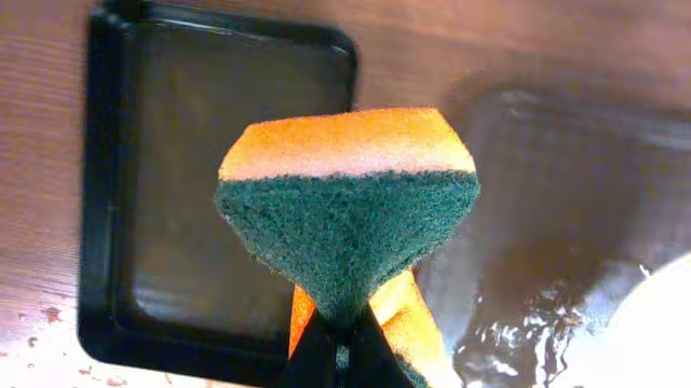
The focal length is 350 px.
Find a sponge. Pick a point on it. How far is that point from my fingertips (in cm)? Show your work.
Where the fingertips would meet: pixel (342, 318), depth ≈ 9.5 cm
Sponge: pixel (349, 190), depth ≈ 6.9 cm
Ahead = object depth − fingertip depth = 6.9 − 9.5 = -2.6 cm
Right of the fingertips ≈ 0.2 cm
Down from the fingertips ≈ -3.5 cm
Distance = √(ahead² + right² + down²) = √((-2.6)² + 0.2² + (-3.5)²) = 4.4 cm
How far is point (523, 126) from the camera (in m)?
0.276
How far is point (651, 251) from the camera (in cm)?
28.7
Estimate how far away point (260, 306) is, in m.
0.305
